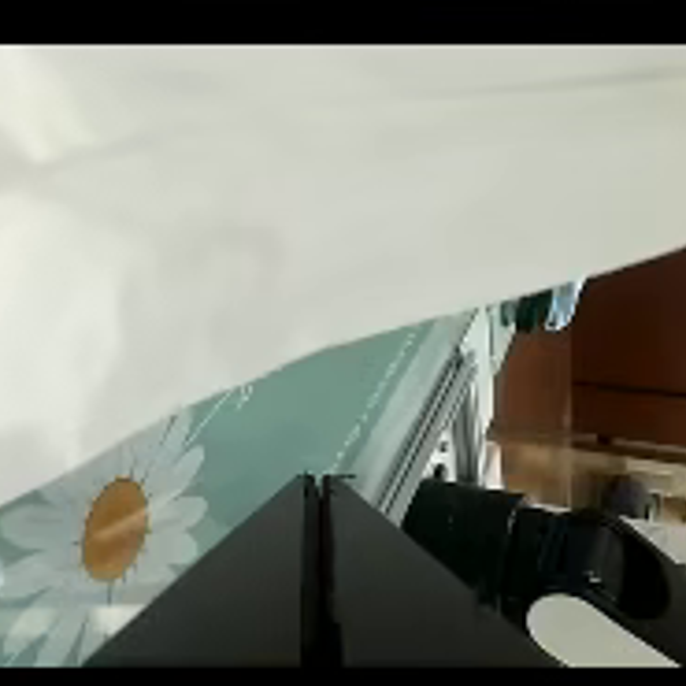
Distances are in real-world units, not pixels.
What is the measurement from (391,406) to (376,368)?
4.1 centimetres

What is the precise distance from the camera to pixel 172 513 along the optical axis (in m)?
0.365

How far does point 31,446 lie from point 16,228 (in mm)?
70

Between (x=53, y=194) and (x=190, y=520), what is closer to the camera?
(x=53, y=194)

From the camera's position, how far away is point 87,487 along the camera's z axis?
1.029ft

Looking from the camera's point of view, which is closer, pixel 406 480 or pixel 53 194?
pixel 53 194

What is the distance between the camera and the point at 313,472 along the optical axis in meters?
0.490

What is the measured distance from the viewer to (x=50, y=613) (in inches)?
11.85

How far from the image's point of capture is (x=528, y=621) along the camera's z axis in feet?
1.734

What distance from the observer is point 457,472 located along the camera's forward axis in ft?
2.456

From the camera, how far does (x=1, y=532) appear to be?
278 mm

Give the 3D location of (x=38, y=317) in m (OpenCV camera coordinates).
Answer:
(-0.095, -0.008, 0.279)

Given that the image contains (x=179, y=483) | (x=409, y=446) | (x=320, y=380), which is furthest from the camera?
(x=409, y=446)

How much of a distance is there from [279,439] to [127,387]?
0.140 m

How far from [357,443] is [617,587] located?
0.178m

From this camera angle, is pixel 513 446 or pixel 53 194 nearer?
pixel 53 194

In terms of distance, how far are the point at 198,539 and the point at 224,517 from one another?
0.075 ft

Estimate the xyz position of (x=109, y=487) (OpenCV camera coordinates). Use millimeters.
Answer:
(-86, 53, 326)

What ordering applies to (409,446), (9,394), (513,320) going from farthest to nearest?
(513,320) > (409,446) > (9,394)

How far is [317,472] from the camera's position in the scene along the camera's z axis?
0.494 m

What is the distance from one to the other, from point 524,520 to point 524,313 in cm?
33.5

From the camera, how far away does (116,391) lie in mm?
316

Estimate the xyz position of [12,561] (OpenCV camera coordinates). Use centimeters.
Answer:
(-10.6, 7.0, 28.3)
